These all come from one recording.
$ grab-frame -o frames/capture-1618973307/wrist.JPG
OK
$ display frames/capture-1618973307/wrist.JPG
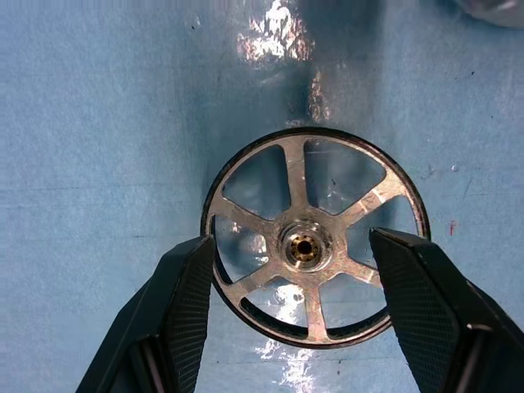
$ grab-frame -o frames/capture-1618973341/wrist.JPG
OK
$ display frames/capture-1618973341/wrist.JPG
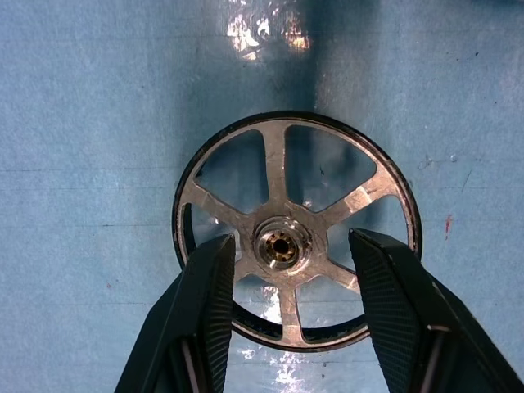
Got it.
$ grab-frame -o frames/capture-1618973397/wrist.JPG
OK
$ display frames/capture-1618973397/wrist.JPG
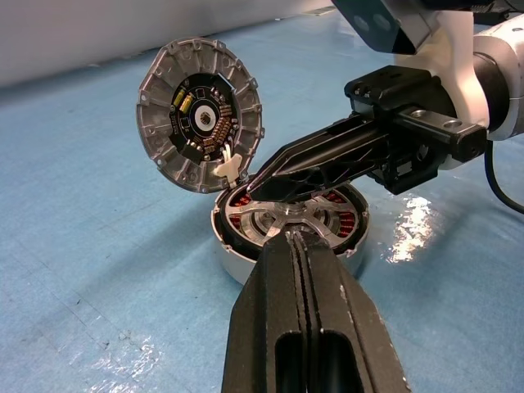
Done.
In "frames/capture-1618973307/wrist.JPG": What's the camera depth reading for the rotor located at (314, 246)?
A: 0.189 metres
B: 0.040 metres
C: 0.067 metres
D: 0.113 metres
D

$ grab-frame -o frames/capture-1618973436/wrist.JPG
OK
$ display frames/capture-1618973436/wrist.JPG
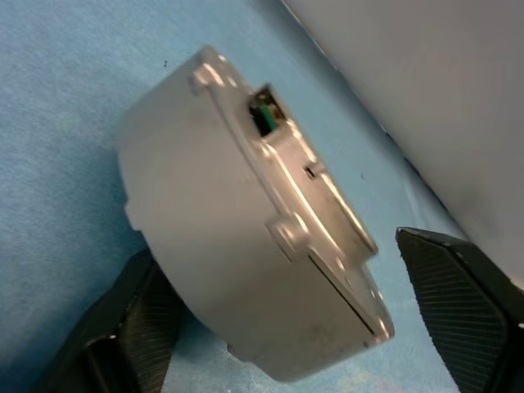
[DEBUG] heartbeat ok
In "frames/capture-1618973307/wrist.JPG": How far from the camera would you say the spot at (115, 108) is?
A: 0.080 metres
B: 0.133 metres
B

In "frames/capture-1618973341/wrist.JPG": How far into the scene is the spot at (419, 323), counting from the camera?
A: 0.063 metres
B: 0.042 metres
A

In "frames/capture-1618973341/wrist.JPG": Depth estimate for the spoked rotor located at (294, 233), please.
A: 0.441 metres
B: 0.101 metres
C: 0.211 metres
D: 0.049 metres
B

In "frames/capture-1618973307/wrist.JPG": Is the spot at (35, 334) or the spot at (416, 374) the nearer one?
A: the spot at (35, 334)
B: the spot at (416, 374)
B

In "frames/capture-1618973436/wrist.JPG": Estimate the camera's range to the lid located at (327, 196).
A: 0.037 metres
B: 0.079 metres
B

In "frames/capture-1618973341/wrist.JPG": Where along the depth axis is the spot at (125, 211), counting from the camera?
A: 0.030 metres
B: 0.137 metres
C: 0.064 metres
B

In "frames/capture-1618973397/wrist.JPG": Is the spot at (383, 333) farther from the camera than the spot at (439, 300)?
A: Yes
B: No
B

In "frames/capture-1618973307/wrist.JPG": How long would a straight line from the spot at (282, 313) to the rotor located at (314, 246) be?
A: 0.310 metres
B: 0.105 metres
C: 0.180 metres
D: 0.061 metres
D

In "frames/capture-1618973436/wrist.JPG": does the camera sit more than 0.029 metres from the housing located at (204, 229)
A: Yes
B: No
A

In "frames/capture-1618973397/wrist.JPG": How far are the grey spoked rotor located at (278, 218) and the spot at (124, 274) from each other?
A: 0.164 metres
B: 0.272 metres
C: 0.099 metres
C

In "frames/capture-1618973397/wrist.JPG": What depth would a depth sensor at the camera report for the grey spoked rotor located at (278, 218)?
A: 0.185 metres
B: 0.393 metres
A

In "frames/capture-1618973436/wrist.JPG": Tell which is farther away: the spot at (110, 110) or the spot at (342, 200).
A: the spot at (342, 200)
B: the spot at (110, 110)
B

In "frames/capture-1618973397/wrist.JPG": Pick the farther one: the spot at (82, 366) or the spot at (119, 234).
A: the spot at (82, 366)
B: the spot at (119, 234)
B

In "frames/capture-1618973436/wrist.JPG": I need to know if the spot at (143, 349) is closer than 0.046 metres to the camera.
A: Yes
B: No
B

